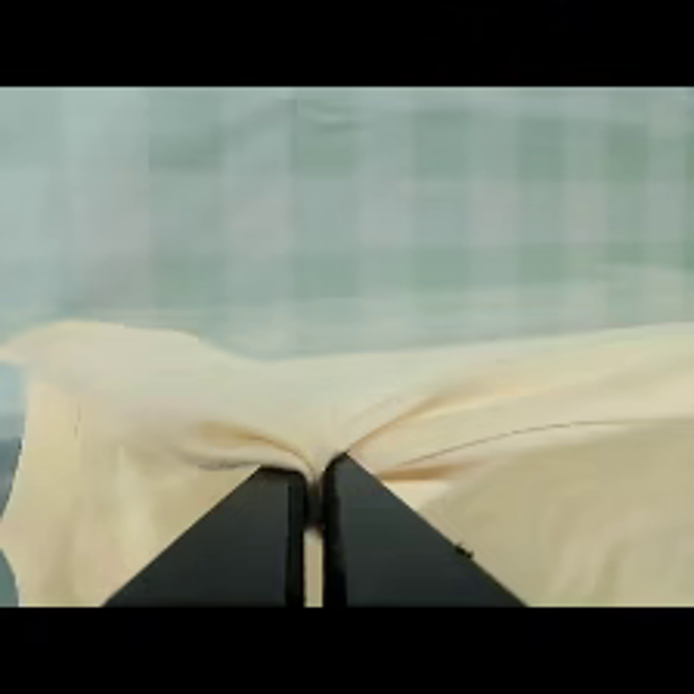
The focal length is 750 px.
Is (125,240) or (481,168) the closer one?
(125,240)

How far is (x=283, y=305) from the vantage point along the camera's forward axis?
395mm

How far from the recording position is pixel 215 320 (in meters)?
0.379

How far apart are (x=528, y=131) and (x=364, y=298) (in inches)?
6.09

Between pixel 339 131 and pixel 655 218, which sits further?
pixel 655 218

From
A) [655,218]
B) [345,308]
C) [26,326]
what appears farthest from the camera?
[655,218]

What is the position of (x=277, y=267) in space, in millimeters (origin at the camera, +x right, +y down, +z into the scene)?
(-24, -48, 392)

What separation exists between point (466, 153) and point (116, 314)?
0.739 feet

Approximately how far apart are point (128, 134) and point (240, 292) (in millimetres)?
93

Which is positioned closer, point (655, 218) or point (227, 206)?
point (227, 206)

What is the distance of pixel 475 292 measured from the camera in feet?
1.480

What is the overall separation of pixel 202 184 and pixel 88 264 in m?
0.070

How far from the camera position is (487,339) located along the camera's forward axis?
17.95 inches

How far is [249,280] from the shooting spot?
38.6 cm

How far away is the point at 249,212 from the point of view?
383 millimetres

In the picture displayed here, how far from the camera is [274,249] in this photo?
0.391 metres

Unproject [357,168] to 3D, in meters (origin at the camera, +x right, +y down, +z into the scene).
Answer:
(0.019, -0.105, 0.409)

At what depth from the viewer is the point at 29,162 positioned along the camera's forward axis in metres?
0.336

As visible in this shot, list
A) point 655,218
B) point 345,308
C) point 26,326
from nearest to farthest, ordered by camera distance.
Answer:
point 26,326, point 345,308, point 655,218

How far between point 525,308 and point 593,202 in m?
0.088

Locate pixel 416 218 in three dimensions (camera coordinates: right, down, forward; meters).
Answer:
(0.054, -0.081, 0.428)

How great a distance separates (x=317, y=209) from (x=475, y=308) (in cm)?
11.9

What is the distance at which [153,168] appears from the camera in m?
0.360
